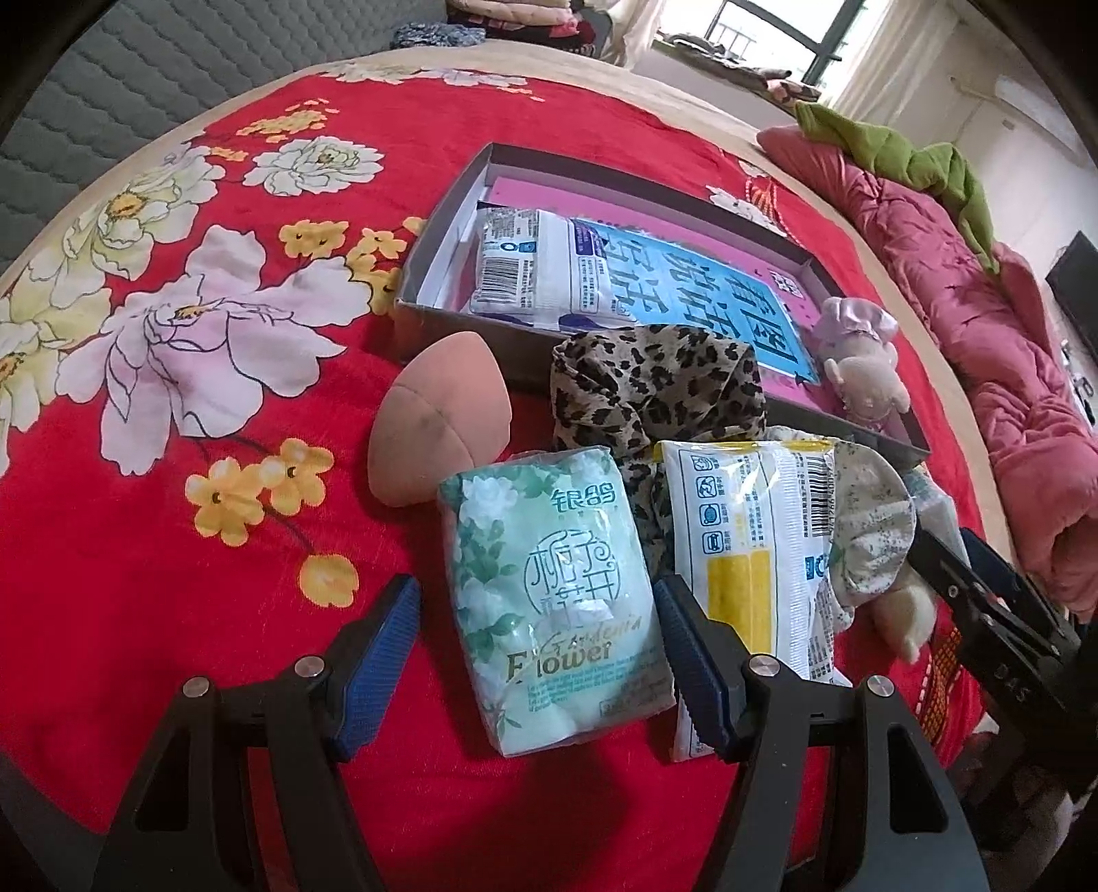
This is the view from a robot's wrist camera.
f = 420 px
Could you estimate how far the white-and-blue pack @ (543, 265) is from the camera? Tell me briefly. Estimated at 6.4 inches.
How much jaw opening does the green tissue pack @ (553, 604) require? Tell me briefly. Somewhere near 2.0 inches.
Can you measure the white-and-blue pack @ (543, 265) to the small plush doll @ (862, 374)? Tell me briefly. Approximately 7.5 inches.
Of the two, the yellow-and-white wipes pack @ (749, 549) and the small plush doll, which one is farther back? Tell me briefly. The small plush doll is further away.
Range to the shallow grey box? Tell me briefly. Maybe 6.8 inches.
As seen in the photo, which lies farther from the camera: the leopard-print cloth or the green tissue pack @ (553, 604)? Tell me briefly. It's the leopard-print cloth.
